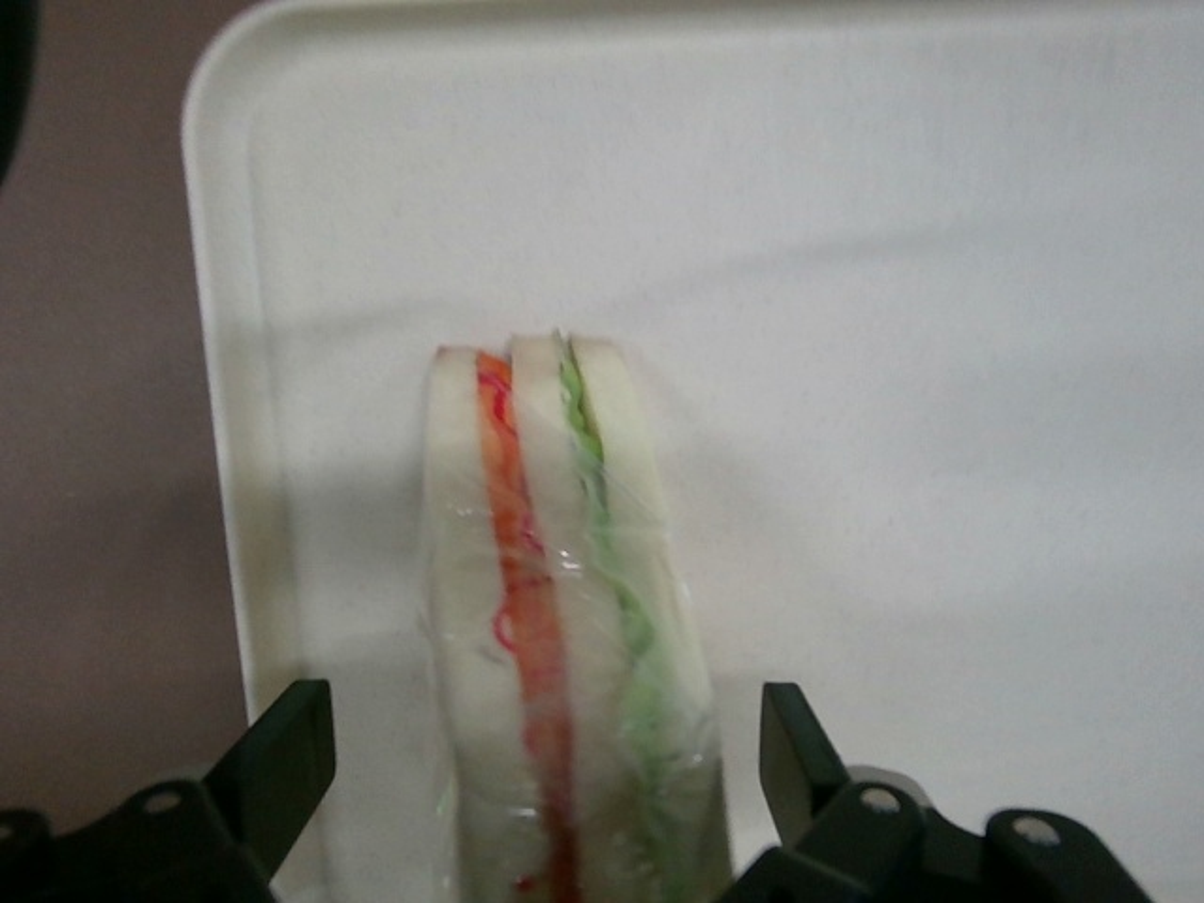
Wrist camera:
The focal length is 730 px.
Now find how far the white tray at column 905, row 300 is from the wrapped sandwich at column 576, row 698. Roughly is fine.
0.13 m.

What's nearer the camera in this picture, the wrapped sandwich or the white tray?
The wrapped sandwich.

